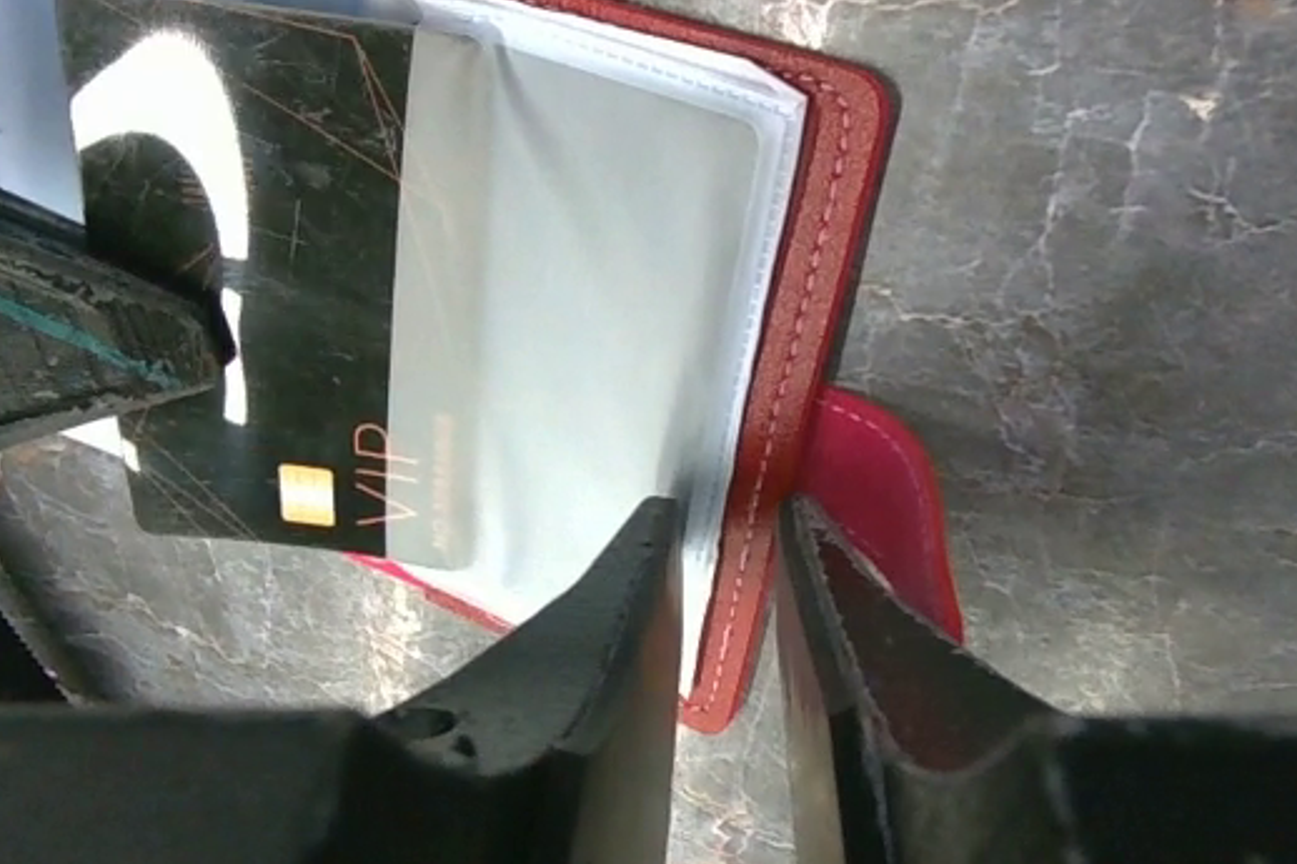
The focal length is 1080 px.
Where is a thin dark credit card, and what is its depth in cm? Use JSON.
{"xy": [239, 101], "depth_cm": 14.4}
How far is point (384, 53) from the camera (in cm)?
14.0
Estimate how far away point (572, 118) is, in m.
0.140
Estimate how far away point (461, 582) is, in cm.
17.9
